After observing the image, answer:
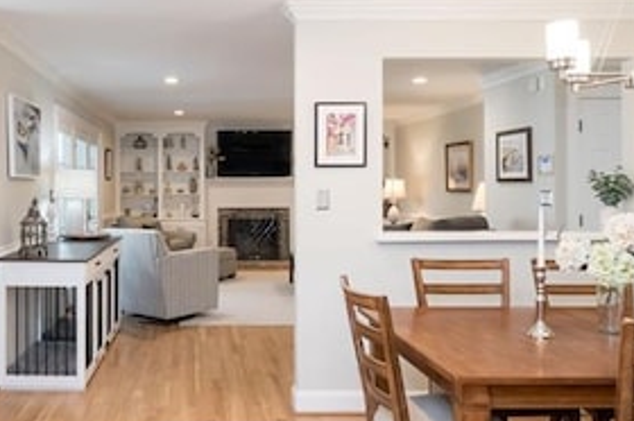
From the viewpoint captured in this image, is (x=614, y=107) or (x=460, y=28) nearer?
(x=460, y=28)

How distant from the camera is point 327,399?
4054mm

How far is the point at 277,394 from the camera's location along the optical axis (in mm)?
4352

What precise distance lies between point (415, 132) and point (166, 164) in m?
3.84

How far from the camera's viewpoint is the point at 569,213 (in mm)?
6328

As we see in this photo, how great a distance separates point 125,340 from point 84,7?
2.96 m

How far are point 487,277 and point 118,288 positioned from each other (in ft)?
12.0

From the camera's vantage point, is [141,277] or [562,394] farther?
[141,277]

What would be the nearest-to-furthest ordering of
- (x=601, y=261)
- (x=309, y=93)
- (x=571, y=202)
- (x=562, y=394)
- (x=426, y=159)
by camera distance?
1. (x=562, y=394)
2. (x=601, y=261)
3. (x=309, y=93)
4. (x=571, y=202)
5. (x=426, y=159)

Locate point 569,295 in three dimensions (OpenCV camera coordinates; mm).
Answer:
(1116, 394, 3404)

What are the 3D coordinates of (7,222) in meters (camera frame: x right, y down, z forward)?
(-2.19, 0.09, 4.58)

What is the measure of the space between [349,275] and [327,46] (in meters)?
1.32

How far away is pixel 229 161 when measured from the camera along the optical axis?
1098 cm

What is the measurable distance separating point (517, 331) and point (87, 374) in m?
2.85

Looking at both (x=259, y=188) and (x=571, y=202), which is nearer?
(x=571, y=202)

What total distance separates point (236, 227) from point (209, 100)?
3.21 meters

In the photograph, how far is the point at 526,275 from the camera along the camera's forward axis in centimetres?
436

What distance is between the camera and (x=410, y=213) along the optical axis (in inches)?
412

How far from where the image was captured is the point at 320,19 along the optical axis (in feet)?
13.2

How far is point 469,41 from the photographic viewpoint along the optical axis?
4.20 metres

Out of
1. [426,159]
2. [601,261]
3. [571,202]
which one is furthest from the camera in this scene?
[426,159]

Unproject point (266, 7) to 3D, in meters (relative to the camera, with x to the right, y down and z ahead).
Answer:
(-0.32, -1.17, 4.07)

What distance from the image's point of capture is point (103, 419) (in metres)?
3.68
